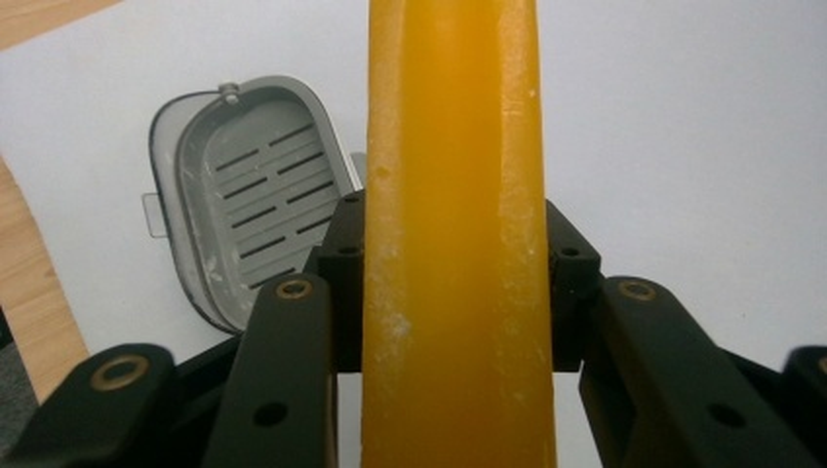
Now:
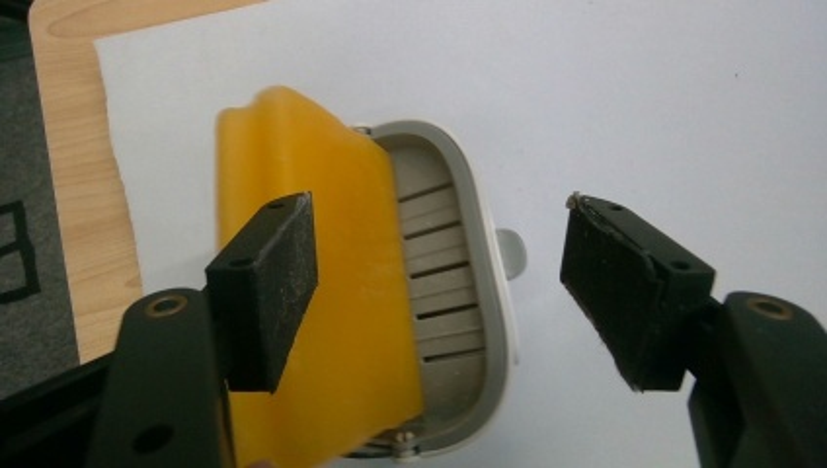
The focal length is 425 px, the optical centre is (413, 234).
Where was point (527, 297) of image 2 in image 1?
hidden
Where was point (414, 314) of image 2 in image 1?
[297, 232]
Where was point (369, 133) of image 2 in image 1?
[236, 89]
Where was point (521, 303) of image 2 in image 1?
hidden
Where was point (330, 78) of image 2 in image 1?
[210, 60]
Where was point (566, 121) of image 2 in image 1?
hidden
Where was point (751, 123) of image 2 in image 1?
[589, 26]
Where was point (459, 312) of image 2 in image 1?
[332, 223]
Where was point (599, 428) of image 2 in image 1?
hidden
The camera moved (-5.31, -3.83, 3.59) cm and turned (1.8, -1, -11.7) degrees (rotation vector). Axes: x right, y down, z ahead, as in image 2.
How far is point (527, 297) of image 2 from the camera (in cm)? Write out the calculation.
Same point in image 1: hidden, so can't triangulate
Depth by eye ≈ 21.3 cm
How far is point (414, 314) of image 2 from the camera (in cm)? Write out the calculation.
Same point in image 1: (297, 232)
Lens distortion: small
Without the rotation = (297, 232) rotated by (-1.8, 1, 11.7) degrees = (306, 223)
Parallax in x = 306 - 414 = -108 px
Pixels from centre = 306 - 413 = -107 px
Depth = (focal length × move right - pixels from centre × move ahead) / parallax = (425 × (-5.31) - (-107) × 3.59) / (-108) = (-2256.75 - (-384.13)) / (-108) = -1872.62 / (-108) = 17.3 cm
